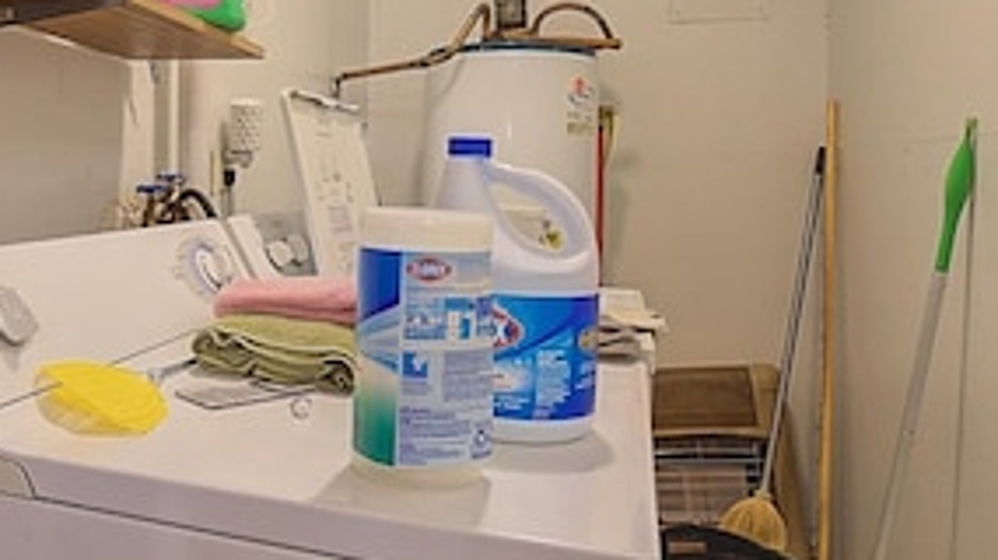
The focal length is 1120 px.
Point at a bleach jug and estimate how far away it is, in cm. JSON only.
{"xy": [534, 292], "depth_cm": 99.3}
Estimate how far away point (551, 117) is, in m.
2.26
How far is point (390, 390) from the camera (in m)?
0.87
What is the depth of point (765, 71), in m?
2.66
